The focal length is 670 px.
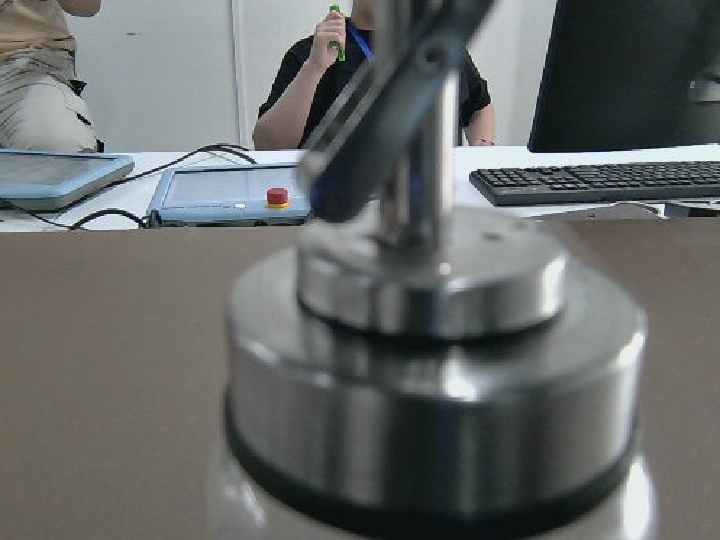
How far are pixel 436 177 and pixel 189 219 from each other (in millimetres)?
727

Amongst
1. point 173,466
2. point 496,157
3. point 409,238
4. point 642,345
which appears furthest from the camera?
point 496,157

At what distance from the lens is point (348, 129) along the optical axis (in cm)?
16.2

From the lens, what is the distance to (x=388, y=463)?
0.16m

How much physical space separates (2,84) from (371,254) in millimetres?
1568

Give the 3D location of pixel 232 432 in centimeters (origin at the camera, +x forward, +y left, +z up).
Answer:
(18.9, 3.6, -4.6)

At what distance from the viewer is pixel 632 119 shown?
73.4 cm

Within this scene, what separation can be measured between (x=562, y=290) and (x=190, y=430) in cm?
22.4

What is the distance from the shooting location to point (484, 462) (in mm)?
163

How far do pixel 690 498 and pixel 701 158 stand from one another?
101.4cm

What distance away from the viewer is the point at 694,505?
0.995ft

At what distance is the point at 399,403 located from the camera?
0.15 m

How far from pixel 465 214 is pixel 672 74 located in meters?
0.62

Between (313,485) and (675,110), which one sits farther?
(675,110)

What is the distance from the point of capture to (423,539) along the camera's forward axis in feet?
0.55

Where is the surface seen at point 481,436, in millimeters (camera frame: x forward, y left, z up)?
(160, -29, -39)

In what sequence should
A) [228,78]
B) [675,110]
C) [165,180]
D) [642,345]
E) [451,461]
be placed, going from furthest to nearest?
1. [228,78]
2. [165,180]
3. [675,110]
4. [642,345]
5. [451,461]

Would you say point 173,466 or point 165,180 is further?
point 165,180

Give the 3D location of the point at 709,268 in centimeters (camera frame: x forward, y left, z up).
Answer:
(53.9, -27.7, 0.1)

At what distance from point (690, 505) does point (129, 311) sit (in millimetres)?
355

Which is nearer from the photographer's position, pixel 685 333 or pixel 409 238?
pixel 409 238

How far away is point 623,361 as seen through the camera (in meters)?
0.23

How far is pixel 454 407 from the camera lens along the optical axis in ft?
0.51
